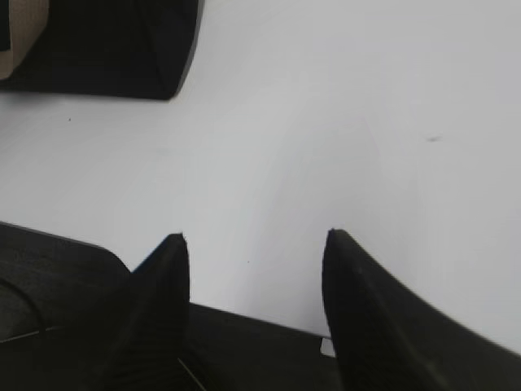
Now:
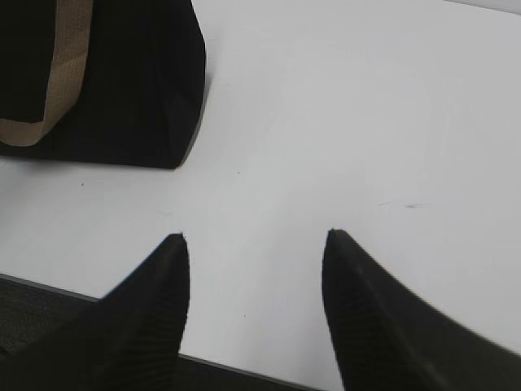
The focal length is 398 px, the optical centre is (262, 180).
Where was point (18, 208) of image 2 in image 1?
[3, 147]
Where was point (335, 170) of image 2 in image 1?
[350, 99]
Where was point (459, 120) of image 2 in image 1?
[498, 36]
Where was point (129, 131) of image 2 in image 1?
[113, 59]
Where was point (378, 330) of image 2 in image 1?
on the gripper
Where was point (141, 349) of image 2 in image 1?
on the gripper
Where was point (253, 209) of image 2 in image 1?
[257, 146]
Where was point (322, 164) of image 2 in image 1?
[336, 92]
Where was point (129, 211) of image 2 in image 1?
[121, 149]
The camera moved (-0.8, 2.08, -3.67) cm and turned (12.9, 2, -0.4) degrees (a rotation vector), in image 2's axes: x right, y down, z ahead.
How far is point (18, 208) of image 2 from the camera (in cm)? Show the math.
In image 1: (3, 147)
Lens distortion: small
With the camera's turn undone = (3, 147) rotated by (-12.9, -2, 0.4) degrees = (-19, 235)
Disparity in x = -19 - 18 = -37 px
Pixels from centre = -19 - 262 = -281 px
Depth = (focal length * move right - pixels from centre * move ahead) / disparity = (398 * (-0.8) - (-281) * (-3.67)) / (-37) = (-318.4 - 1031.27) / (-37) = -1349.67 / (-37) = 36.5 cm
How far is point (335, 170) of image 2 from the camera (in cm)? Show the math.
In image 1: (350, 99)
Lens distortion: small
With the camera's turn undone = (350, 99) rotated by (-12.9, -2, 0.4) degrees = (334, 191)
Disparity in y = 191 - 170 = 21 px
Pixels from centre = 191 - 180 = 11 px
Depth = (focal length * move down - pixels from centre * move ahead) / disparity = (398 * 2.08 - 11 * (-3.67)) / 21 = (827.84 - (-40.37)) / 21 = 868.21 / 21 = 41.3 cm
